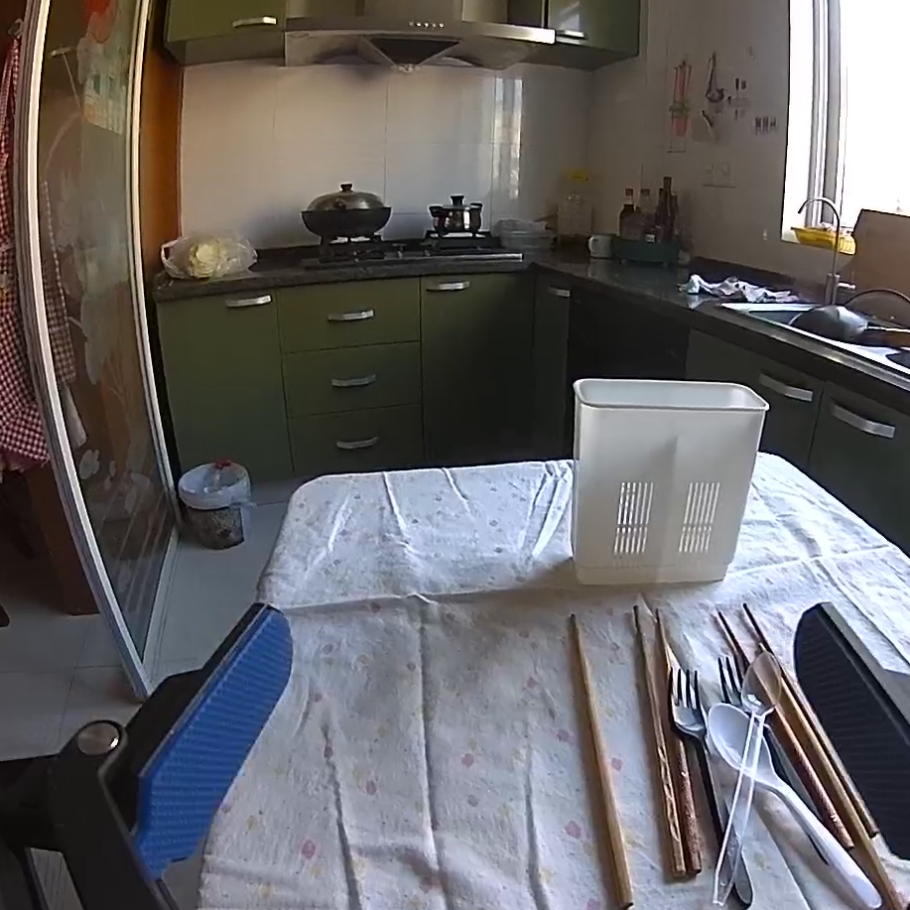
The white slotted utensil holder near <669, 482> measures 14.2 centimeters across.
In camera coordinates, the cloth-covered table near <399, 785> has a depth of 30.3 centimeters.
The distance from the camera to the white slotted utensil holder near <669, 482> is 45.9 centimeters.
